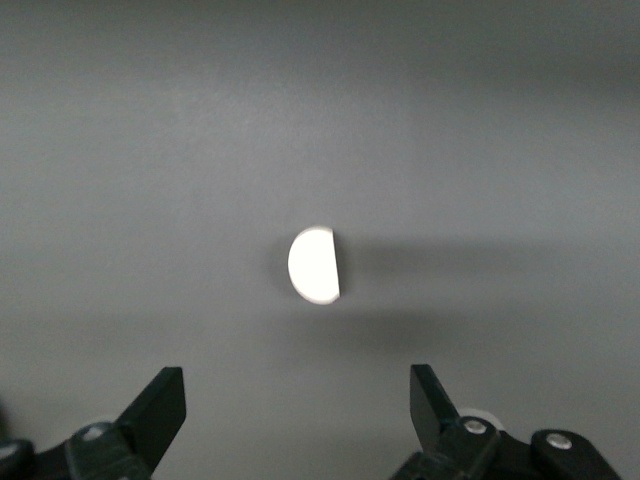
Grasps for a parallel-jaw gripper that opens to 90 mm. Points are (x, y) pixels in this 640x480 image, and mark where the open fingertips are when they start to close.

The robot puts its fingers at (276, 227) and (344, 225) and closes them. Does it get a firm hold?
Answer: No

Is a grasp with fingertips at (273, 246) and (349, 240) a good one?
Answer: Yes

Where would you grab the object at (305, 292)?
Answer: [[280, 265], [346, 260]]

